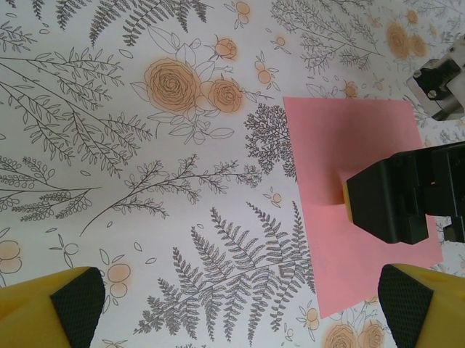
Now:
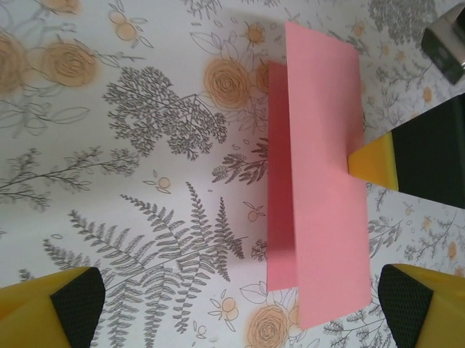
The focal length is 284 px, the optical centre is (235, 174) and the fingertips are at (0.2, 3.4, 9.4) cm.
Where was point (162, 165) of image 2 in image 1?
[277, 183]
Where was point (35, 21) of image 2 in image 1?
[209, 62]
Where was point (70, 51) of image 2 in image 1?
[227, 86]
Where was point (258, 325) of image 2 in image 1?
[333, 341]
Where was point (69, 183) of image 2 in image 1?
[214, 185]
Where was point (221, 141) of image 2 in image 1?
[320, 171]
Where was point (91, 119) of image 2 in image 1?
[234, 139]
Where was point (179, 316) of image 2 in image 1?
[275, 315]
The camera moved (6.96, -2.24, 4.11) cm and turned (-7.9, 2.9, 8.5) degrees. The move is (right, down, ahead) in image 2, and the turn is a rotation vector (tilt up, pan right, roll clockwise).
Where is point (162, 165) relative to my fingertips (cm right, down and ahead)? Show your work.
Same point in image 1: (277, 183)
Lens distortion: small
With the camera's turn undone = (277, 183) rotated by (7.9, -2.9, -8.5) degrees = (261, 139)
Parallax in x = 261 - 162 = 99 px
Pixels from centre = 261 - 235 = 26 px
Depth = (focal length · move right - pixels from centre · move ahead) / parallax = (284 · 6.96 - 26 · 4.11) / 99 = (1976.64 - 106.86) / 99 = 1869.78 / 99 = 18.9 cm
Right of the camera = (x - centre x) · depth / focal length = (162 - 235) · 18.9 / 284 = -4.9 cm
Down from the camera = (y - centre y) · depth / focal length = (165 - 174) · 18.9 / 284 = -0.6 cm
Offset = (right, down, depth) - fingertips = (-4.9, -0.6, 18.9) - (0.2, 3.4, 9.4) = (-5.1, -4.0, 9.5) cm
If I closed now, would that point be between the fingertips? no
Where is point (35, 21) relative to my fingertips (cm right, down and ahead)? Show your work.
Same point in image 1: (209, 62)
Lens distortion: small
With the camera's turn undone = (209, 62) rotated by (7.9, -2.9, -8.5) degrees = (172, 20)
Parallax in x = 172 - 35 = 137 px
Pixels from centre = 172 - 235 = -63 px
Depth = (focal length · move right - pixels from centre · move ahead) / parallax = (284 · 6.96 - (-63) · 4.11) / 137 = (1976.64 - (-258.93)) / 137 = 2235.57 / 137 = 16.3 cm
Right of the camera ≈ -11.6 cm
Down from the camera ≈ -8.9 cm
Offset = (right, down, depth) - fingertips = (-11.6, -8.9, 16.3) - (0.2, 3.4, 9.4) = (-11.8, -12.3, 6.9) cm
If I closed now, would that point be between the fingertips? no
